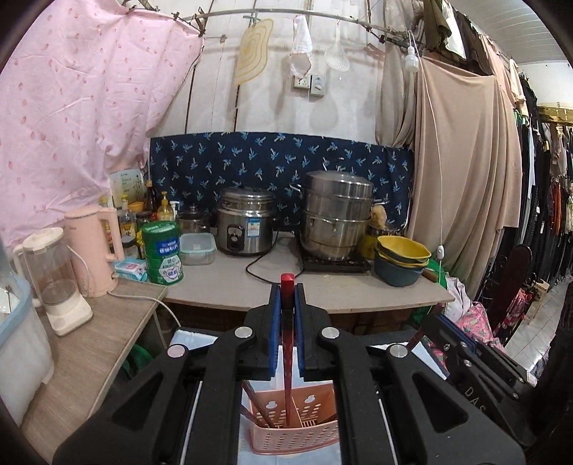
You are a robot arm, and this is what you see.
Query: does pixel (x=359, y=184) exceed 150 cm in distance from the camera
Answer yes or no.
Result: No
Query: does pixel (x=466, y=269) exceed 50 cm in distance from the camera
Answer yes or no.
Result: Yes
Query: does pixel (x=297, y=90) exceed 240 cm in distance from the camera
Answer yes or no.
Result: No
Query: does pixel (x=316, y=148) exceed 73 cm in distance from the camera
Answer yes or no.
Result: Yes
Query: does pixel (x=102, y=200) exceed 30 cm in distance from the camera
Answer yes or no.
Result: Yes
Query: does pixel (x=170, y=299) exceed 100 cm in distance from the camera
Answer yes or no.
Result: No
